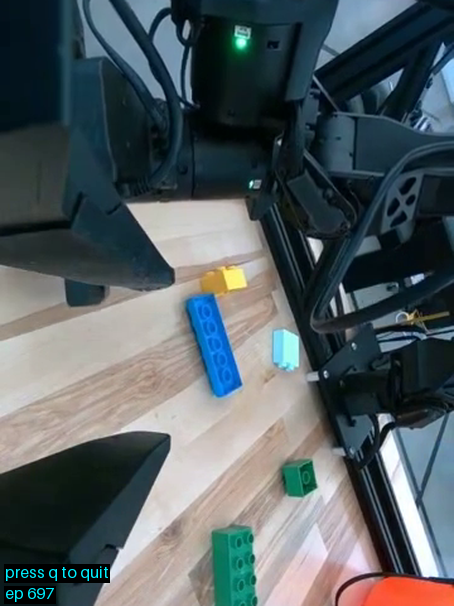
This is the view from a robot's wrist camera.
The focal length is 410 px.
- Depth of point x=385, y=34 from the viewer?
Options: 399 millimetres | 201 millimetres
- 399 millimetres
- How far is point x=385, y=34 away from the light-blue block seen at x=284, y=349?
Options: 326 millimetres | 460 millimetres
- 326 millimetres
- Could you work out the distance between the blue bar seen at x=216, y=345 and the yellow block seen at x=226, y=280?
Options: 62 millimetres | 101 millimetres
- 62 millimetres
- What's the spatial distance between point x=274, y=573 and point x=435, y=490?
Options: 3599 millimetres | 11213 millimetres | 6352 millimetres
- 3599 millimetres
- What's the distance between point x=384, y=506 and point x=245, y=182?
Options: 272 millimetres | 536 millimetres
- 536 millimetres
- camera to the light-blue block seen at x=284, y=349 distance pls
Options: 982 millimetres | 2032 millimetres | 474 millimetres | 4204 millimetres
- 474 millimetres
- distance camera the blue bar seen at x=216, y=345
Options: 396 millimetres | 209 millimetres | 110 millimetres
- 396 millimetres
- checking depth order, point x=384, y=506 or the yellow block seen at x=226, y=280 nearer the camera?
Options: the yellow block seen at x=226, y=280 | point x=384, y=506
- the yellow block seen at x=226, y=280
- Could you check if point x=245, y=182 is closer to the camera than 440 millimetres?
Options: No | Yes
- Yes
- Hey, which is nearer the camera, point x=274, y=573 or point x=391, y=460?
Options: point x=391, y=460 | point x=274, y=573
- point x=274, y=573
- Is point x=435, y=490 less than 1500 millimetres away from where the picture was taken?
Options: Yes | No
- No
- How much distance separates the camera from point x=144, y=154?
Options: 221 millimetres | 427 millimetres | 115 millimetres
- 221 millimetres
